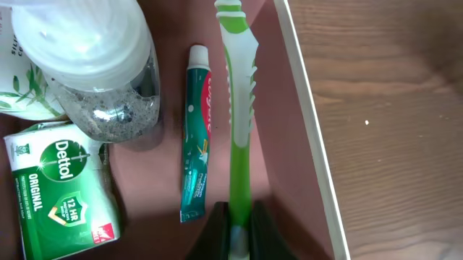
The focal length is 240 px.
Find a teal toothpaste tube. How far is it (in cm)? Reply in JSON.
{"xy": [197, 123], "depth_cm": 19.0}
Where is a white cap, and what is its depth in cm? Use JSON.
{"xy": [84, 38], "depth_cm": 7.3}
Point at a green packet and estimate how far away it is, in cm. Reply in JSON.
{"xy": [58, 159], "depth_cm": 15.3}
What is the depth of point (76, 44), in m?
0.074
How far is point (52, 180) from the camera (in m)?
0.150
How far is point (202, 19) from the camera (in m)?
0.226
